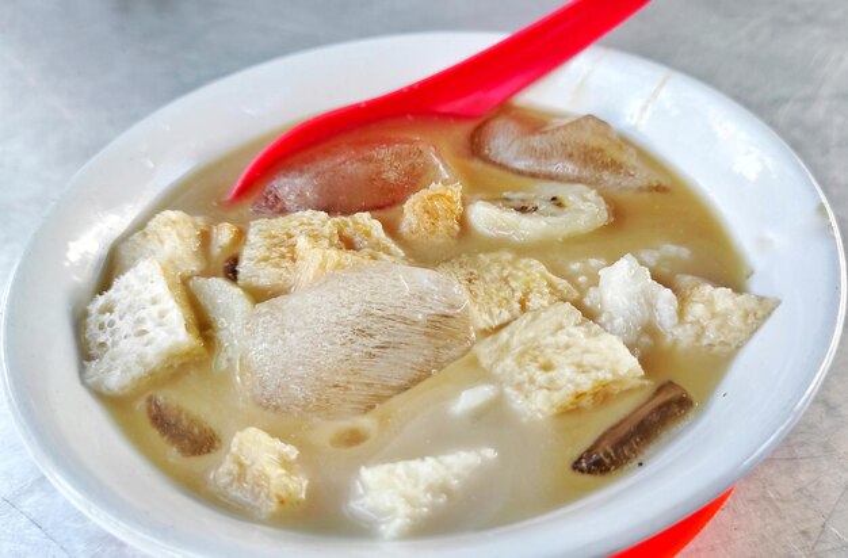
Straight-line distance, the sliced mushroom at column 636, row 431 to the soup at column 474, row 351: 4.3 cm.
In camera coordinates, the pink meat slice at column 352, row 178 has a depth of 37.3 cm.
The spongy bread-like piece at column 283, row 240 is at a depth of 35.0 cm.
The distance between the lens and the soup ingredient at column 355, row 339 is 31.6 cm.
The z-distance from the camera to the sliced mushroom at column 636, row 431 is 29.8 cm.
Comparing pixel column 698, row 262 and pixel column 286, row 80, the more distant object is pixel column 286, row 80.
Comparing how far pixel column 817, row 99 and the soup at column 474, row 351 are from the camera, the farther is pixel column 817, row 99.
The estimated depth of pixel column 533, row 363 from the camera is 31.1 cm.
